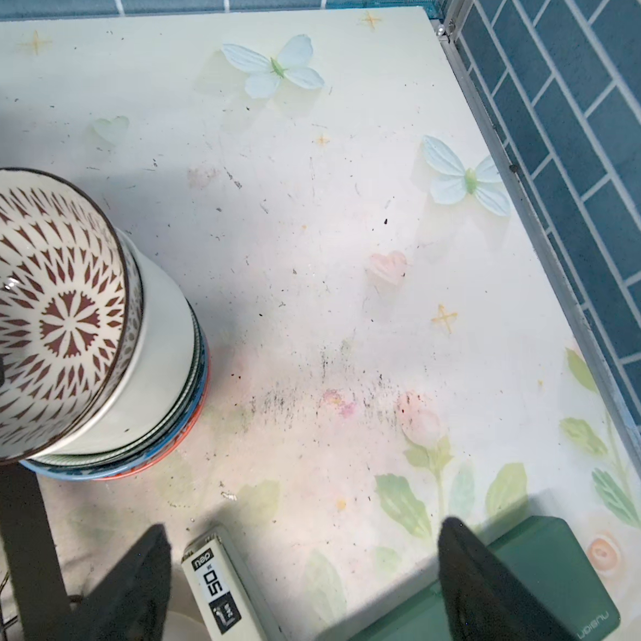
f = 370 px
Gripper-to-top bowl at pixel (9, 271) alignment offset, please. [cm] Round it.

Move the gripper 15cm left and 3cm up.

